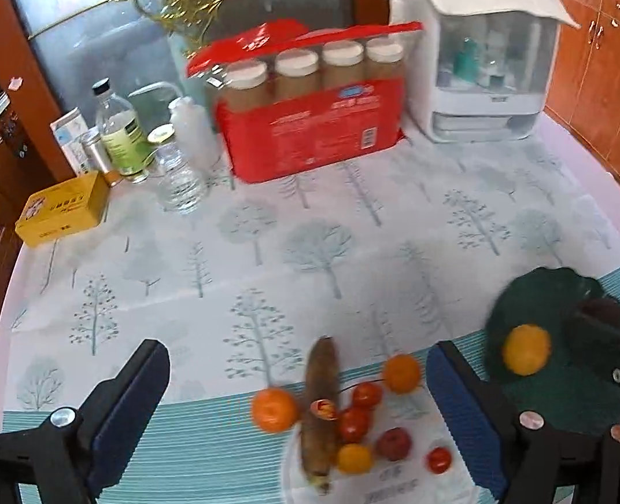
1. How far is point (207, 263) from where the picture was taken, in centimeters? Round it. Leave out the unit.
47
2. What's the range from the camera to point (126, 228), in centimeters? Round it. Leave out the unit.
52
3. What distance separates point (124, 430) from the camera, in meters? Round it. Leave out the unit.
0.08
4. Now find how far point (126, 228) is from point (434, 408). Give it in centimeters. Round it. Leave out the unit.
51
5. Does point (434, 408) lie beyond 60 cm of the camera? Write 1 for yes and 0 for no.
0
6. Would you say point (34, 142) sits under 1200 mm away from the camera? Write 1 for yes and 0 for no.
1
